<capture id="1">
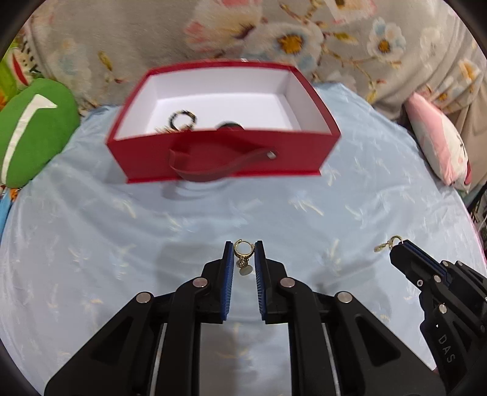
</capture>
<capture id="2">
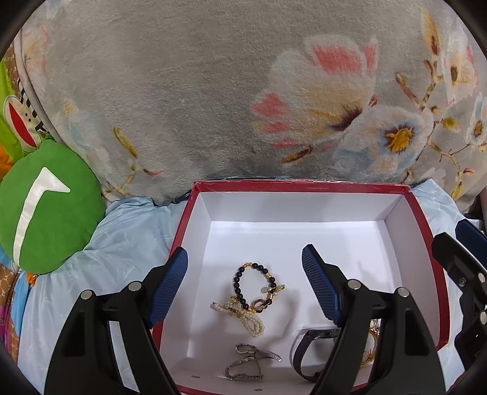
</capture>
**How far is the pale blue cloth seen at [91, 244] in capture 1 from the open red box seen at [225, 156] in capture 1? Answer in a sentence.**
They're about 0.231 meters apart.

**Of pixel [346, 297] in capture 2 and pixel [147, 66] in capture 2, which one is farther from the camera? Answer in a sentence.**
It would be pixel [147, 66] in capture 2.

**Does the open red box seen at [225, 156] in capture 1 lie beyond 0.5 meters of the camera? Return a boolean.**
false

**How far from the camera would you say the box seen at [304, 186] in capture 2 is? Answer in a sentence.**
It's roughly 0.232 meters from the lens.

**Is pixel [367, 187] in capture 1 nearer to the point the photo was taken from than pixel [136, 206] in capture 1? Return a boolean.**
false

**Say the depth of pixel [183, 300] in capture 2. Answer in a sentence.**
I'd estimate 0.188 meters.

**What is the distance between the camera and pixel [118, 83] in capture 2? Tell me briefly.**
About 0.186 meters.

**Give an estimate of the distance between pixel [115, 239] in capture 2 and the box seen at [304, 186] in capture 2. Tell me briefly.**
Best guess: 0.352 meters.

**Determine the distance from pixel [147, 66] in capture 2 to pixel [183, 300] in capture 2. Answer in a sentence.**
I'd say 0.295 meters.

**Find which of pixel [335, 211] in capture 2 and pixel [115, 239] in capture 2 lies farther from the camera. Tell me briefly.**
Farther: pixel [115, 239] in capture 2

